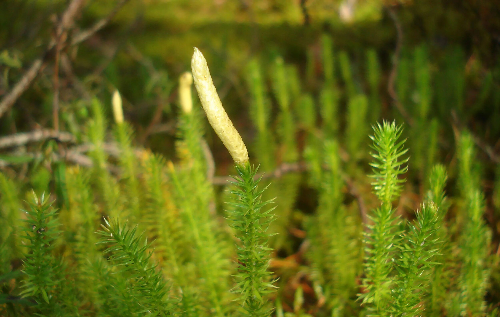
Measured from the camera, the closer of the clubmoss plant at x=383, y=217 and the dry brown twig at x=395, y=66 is the clubmoss plant.
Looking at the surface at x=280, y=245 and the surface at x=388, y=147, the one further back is the surface at x=280, y=245.
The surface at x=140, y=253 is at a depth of 0.12 m.
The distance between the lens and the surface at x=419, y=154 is 0.22 m.
